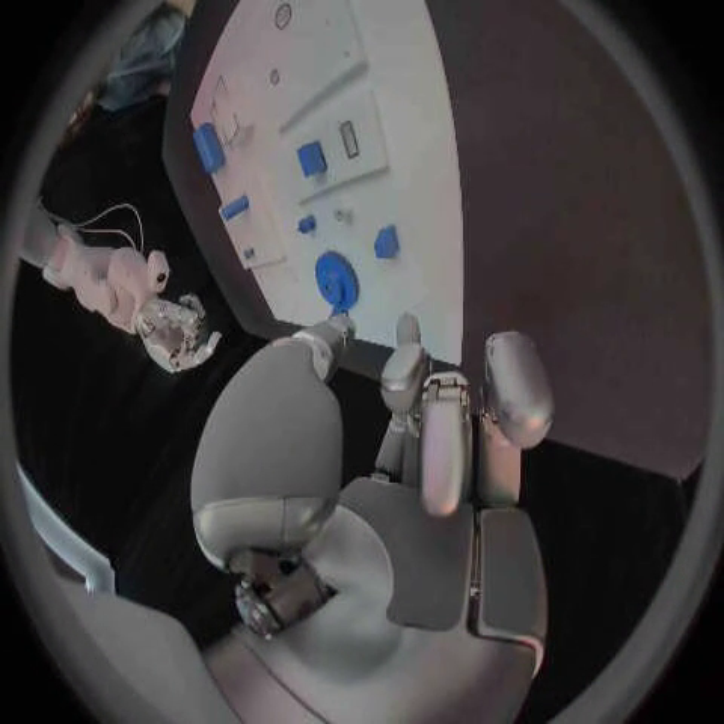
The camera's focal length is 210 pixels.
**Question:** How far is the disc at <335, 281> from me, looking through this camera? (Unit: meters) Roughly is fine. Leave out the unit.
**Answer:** 0.22

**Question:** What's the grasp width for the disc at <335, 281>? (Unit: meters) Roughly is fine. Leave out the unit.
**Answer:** 0.05

